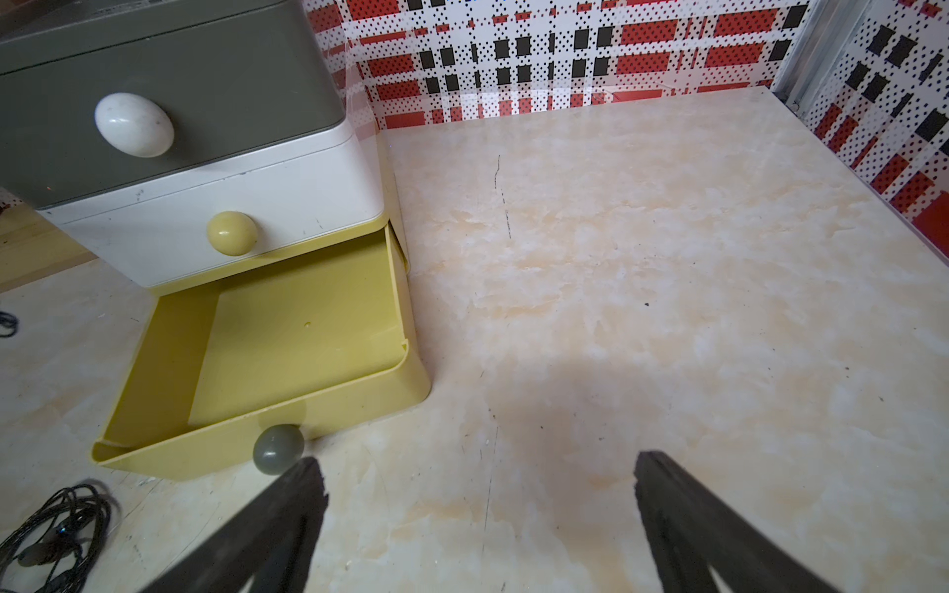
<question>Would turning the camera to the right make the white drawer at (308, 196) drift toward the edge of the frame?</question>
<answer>Yes</answer>
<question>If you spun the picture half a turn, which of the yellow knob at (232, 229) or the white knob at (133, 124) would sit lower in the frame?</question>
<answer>The white knob</answer>
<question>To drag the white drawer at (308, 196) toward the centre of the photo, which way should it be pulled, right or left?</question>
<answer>Right</answer>
